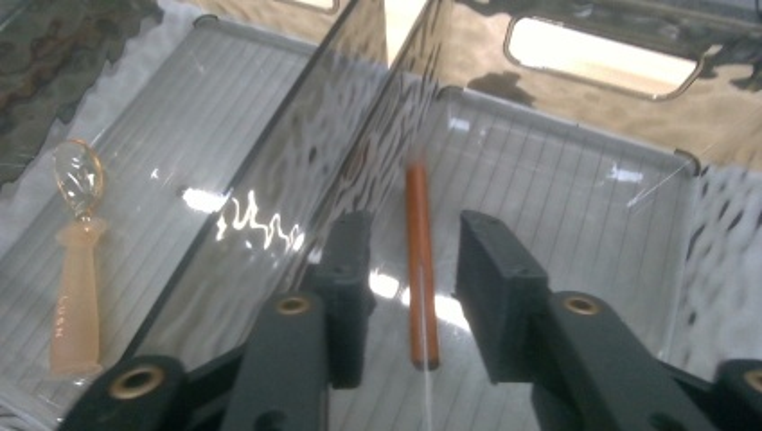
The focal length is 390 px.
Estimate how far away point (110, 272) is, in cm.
20.7
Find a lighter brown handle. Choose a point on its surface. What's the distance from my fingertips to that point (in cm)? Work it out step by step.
Where the fingertips would meet: at (411, 238), depth ≈ 11.2 cm
Lighter brown handle: at (74, 340), depth ≈ 18.1 cm
Forward = object depth - fingertip depth = 18.1 - 11.2 = 6.9 cm
Right of the fingertips ≈ -15.2 cm
Down from the fingertips ≈ 5.2 cm
Total distance = √(forward² + right² + down²) = √(6.9² + (-15.2)² + 5.2²) = 17.5 cm
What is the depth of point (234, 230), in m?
0.146
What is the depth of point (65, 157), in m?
0.229
